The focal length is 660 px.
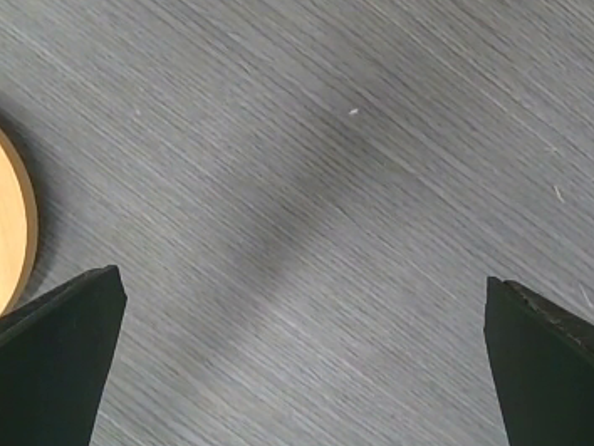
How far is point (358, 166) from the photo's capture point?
11.12 inches

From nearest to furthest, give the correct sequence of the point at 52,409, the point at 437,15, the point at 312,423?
the point at 52,409 → the point at 437,15 → the point at 312,423

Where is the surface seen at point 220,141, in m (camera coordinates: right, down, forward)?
(-0.033, -0.035, 0.282)

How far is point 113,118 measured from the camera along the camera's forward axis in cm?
28.2

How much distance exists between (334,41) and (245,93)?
0.044 meters

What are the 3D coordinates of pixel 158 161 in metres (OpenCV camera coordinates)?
(-0.059, -0.026, 0.284)

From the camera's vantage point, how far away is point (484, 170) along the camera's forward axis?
0.282 m

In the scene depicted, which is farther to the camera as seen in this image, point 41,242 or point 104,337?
point 41,242

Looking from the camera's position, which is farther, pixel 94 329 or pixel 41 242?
pixel 41 242

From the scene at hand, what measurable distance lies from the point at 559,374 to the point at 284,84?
0.650 ft

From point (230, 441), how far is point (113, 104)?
15.8 centimetres

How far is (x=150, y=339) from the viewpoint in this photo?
0.963ft

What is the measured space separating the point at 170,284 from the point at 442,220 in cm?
12.2

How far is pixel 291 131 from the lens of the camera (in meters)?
0.281

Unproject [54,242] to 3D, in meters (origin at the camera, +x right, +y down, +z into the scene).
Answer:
(-0.106, 0.008, 0.289)

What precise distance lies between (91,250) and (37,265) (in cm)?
2.5

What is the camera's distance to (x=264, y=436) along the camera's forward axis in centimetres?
29.9

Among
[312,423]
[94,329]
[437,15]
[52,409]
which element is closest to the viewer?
[52,409]

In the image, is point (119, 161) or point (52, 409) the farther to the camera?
point (119, 161)

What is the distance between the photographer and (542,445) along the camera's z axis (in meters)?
0.113

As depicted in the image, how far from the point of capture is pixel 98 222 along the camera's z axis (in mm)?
287

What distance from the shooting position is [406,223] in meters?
0.285
